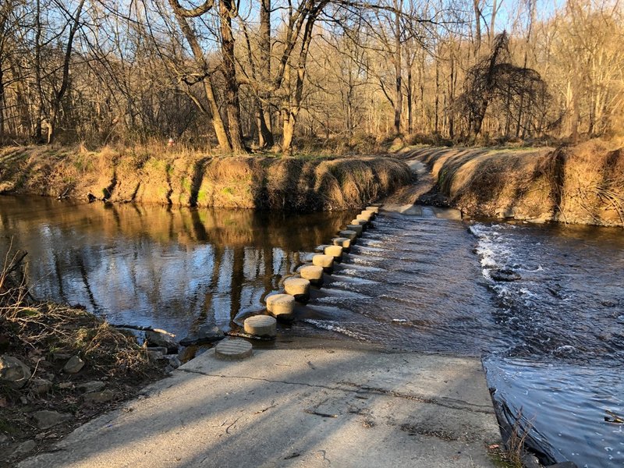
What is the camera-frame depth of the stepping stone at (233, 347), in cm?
430.1
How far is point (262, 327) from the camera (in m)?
5.027
